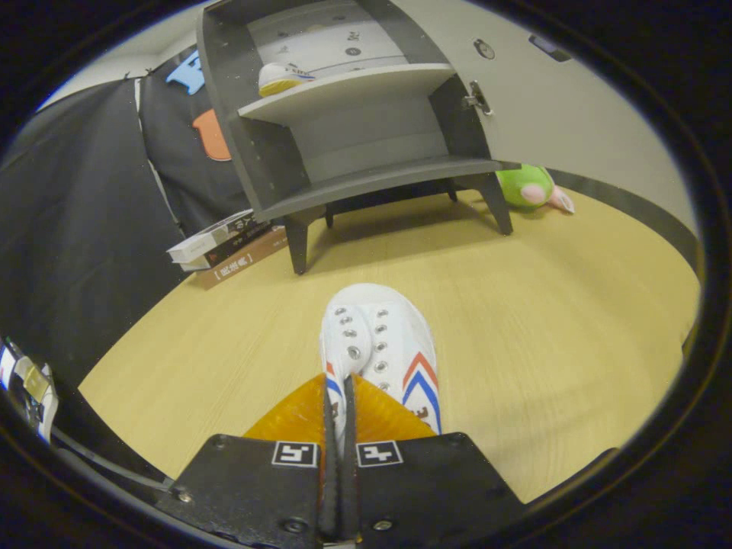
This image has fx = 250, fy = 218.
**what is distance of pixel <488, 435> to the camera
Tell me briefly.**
Somewhere near 4.5 in.

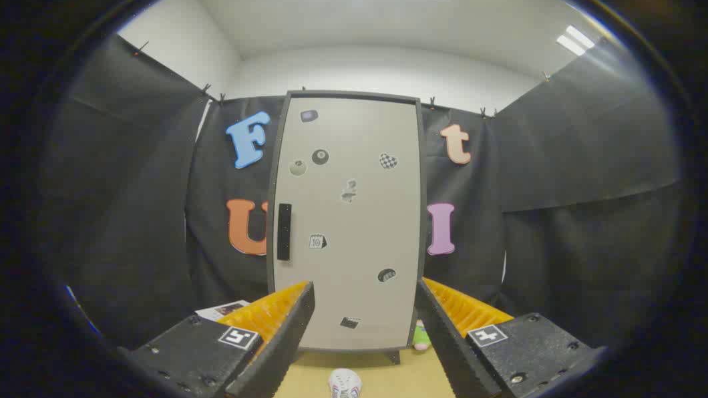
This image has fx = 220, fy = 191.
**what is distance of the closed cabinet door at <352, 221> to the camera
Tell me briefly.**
Somewhere near 20.5 in.

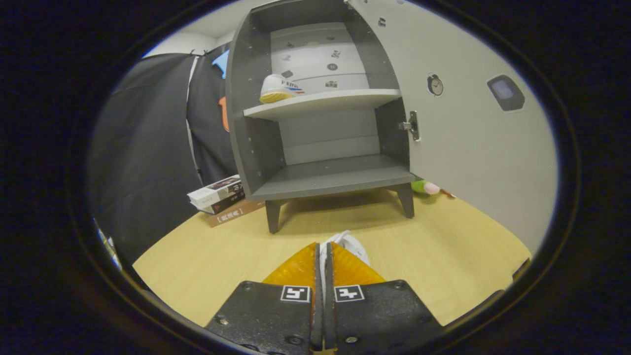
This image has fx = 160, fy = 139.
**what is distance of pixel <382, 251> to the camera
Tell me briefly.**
Somewhere near 9.9 in.

